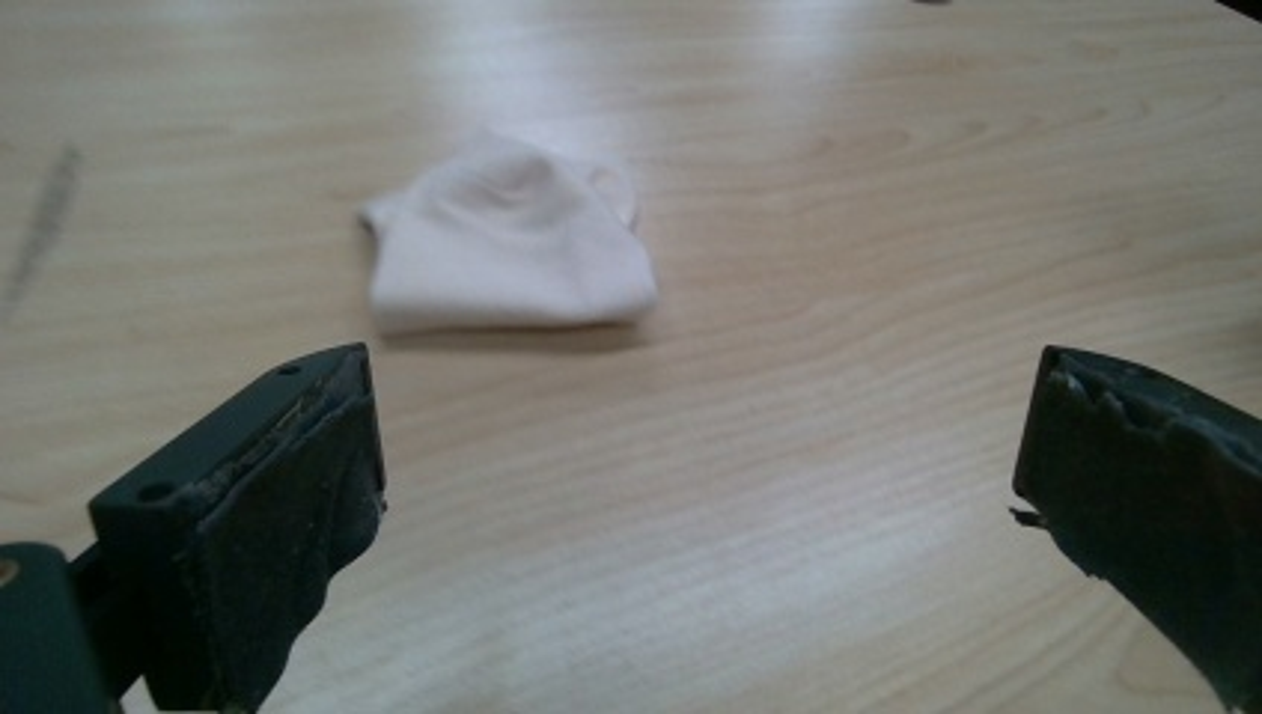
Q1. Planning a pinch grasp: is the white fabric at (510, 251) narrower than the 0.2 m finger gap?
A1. yep

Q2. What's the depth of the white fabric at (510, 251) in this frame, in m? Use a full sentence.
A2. In this image, the depth of the white fabric at (510, 251) is roughly 0.204 m.

